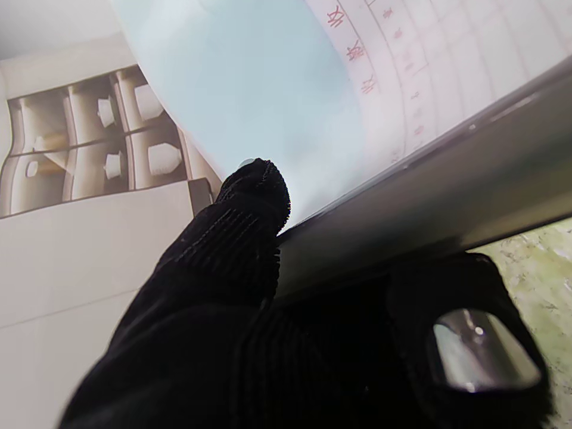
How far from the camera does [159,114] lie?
871 mm

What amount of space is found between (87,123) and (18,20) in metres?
1.61

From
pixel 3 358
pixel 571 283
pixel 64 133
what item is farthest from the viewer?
pixel 64 133

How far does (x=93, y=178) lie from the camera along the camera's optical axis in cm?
78.1

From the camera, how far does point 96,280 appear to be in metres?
0.67

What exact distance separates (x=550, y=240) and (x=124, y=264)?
0.71 m

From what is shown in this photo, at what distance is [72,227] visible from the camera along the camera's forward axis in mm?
722

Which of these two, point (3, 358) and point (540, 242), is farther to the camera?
point (3, 358)

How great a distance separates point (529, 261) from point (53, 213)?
0.86 metres

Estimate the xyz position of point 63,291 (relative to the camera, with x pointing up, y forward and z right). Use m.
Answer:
(-0.152, 0.662, -0.442)

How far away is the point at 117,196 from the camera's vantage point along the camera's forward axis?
2.502ft

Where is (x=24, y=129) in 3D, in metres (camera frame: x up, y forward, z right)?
(0.212, 0.831, -0.653)

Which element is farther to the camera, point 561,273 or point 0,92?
point 0,92

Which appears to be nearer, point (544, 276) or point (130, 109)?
point (544, 276)

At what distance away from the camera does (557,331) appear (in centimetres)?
25.8

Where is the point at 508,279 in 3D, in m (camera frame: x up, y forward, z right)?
(-0.062, 0.298, 0.210)

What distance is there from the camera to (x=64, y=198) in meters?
0.75

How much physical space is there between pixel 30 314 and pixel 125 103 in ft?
1.78

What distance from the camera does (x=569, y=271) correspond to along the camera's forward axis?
23.8cm

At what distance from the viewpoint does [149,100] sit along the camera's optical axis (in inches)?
35.00

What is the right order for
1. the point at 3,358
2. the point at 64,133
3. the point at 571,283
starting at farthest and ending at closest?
the point at 64,133 → the point at 3,358 → the point at 571,283

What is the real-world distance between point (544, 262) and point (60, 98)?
106.7 cm

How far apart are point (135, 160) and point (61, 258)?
272mm
